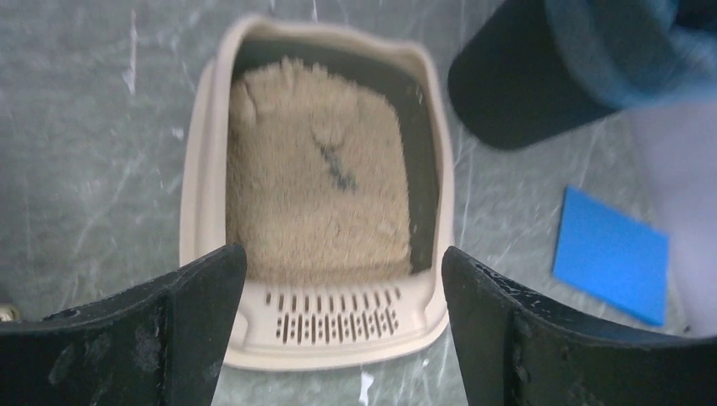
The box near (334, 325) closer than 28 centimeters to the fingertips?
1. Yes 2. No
1
